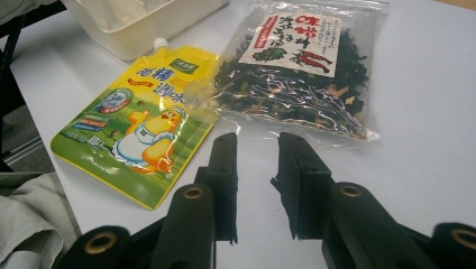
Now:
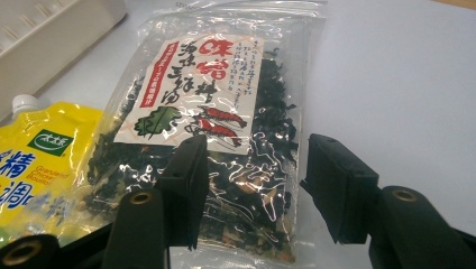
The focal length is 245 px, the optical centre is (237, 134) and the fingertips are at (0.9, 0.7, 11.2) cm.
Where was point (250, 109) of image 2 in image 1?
[334, 55]
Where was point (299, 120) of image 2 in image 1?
[369, 65]
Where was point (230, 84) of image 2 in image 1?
[319, 41]
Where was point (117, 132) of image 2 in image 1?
[240, 58]
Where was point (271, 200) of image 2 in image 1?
[350, 102]
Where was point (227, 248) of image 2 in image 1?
[318, 128]
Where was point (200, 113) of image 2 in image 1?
[299, 53]
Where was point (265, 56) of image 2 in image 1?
[342, 30]
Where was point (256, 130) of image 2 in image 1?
[339, 67]
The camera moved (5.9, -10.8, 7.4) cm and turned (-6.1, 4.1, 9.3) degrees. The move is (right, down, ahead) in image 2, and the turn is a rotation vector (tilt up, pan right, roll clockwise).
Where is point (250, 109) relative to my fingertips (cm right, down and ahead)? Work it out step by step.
In image 1: (334, 55)
Lens distortion: small
Without the rotation = (334, 55) rotated by (6.1, -4.1, -9.3) degrees = (302, 14)
Disparity in y = 14 - 109 = -95 px
Pixels from centre = 14 - 134 = -120 px
Depth = (focal length * move down - pixels from centre * move ahead) / disparity = (245 * (-10.8) - (-120) * 7.4) / (-95) = (-2646 - (-888)) / (-95) = -1758 / (-95) = 18.5 cm
Right of the camera = (x - centre x) * depth / focal length = (250 - 237) * 18.5 / 245 = 1.0 cm
Down from the camera = (y - centre y) * depth / focal length = (109 - 134) * 18.5 / 245 = -1.9 cm
Offset = (right, down, depth) - fingertips = (1.0, -1.9, 18.5) - (0.9, 0.7, 11.2) = (0.1, -2.6, 7.3) cm
If I closed now, would that point be between the fingertips? no
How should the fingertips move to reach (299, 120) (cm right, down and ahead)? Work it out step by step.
In image 1: (369, 65)
Lens distortion: small
Without the rotation = (369, 65) rotated by (6.1, -4.1, -9.3) degrees = (337, 19)
Disparity in y = 19 - 120 = -101 px
Pixels from centre = 19 - 134 = -115 px
Depth = (focal length * move down - pixels from centre * move ahead) / disparity = (245 * (-10.8) - (-115) * 7.4) / (-101) = (-2646 - (-851)) / (-101) = -1795 / (-101) = 17.8 cm
Right of the camera = (x - centre x) * depth / focal length = (299 - 237) * 17.8 / 245 = 4.5 cm
Down from the camera = (y - centre y) * depth / focal length = (120 - 134) * 17.8 / 245 = -1.0 cm
Offset = (right, down, depth) - fingertips = (4.5, -1.0, 17.8) - (0.9, 0.7, 11.2) = (3.6, -1.7, 6.6) cm
If I closed now, would that point be between the fingertips? no
